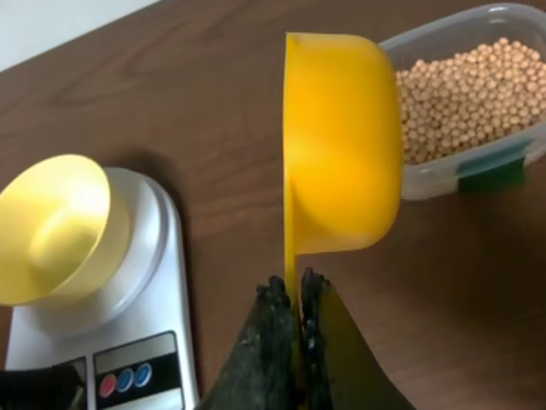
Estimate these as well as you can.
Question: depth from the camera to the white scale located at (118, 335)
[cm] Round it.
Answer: Its depth is about 35 centimeters.

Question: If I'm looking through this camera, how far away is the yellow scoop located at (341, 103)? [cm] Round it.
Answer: I'd say 10 centimeters.

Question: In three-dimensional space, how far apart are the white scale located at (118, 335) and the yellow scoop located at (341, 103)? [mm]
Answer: I get 315 millimeters.

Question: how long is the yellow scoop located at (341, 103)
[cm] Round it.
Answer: Around 5 centimeters, longest side.

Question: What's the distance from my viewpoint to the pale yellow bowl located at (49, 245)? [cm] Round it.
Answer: 39 centimeters, roughly.

